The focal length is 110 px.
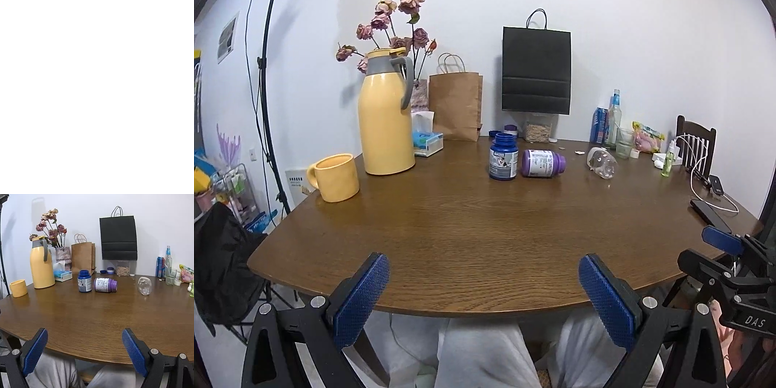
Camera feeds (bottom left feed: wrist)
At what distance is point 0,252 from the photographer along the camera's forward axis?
719 mm

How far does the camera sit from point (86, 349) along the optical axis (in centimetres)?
21.0

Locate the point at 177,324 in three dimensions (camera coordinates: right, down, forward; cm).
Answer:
(25.0, 9.4, 26.7)

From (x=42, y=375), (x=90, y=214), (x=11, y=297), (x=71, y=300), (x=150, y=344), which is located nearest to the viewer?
(x=150, y=344)

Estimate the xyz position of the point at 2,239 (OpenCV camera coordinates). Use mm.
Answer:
(-1295, -771, 1030)

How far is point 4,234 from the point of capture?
0.99 metres

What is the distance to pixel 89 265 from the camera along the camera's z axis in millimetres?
834

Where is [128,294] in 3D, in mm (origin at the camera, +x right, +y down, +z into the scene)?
(143, 13, 487)

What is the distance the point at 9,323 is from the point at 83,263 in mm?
683

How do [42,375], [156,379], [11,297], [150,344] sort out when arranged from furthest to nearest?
[11,297]
[42,375]
[150,344]
[156,379]

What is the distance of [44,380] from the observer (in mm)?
229

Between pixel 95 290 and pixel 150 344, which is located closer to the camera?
pixel 150 344

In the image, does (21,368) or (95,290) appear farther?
(95,290)

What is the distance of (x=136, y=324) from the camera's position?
28.8cm

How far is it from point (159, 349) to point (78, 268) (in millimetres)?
808

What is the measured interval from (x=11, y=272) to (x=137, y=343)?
1649 millimetres

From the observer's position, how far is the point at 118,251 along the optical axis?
0.73 m

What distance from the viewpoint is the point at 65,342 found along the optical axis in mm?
226

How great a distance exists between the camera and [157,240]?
2.389 ft

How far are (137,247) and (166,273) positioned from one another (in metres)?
0.30

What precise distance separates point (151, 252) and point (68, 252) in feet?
2.21

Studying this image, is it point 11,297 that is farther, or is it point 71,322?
point 11,297

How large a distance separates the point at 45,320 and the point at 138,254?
2.633ft
